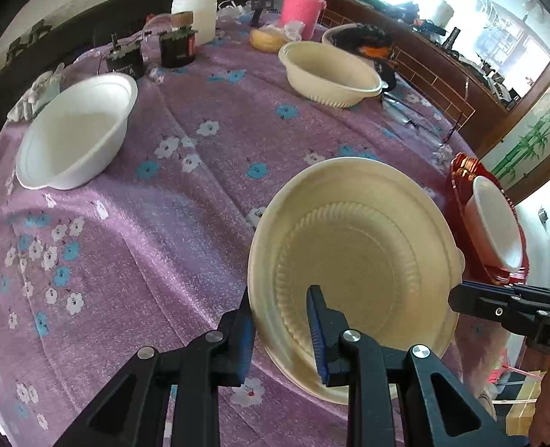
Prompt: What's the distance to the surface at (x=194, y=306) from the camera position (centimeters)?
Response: 13.4 cm

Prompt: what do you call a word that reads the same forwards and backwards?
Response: A palindrome

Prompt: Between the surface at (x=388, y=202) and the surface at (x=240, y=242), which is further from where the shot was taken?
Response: the surface at (x=240, y=242)

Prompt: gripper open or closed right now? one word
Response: Open

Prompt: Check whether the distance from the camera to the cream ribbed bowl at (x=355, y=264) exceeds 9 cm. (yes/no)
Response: yes

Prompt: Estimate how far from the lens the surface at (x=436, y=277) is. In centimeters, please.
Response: 13.1 cm

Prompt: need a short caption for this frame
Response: Gripper reaching for a cream bowl

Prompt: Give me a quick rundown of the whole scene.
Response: A table covered with a purple floral cloth has several white and cream bowls on it, with black gripper fingers reaching in from the bottom around the nearest one. Small dark containers, a pink item and other odds and ends sit toward the far edge. Another black gripper-like part pokes in from the right, near a red item holding a white bowl.

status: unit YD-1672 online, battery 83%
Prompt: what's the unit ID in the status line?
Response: The unit ID is YD-1672.

